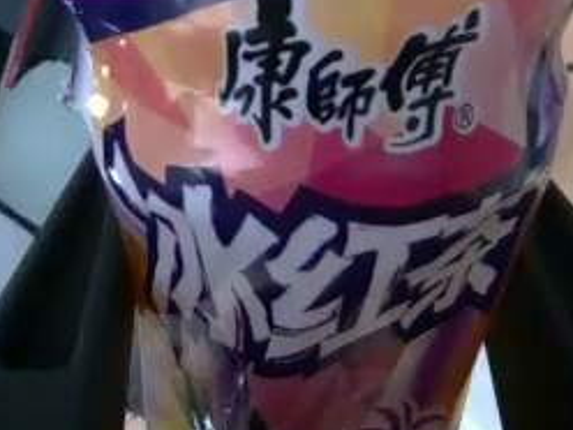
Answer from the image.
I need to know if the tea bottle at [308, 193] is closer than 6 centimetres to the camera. No.
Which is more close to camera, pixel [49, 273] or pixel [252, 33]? pixel [252, 33]
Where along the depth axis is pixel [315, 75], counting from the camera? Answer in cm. 6.8
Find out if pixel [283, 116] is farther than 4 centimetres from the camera Yes.
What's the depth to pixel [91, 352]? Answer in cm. 8.0
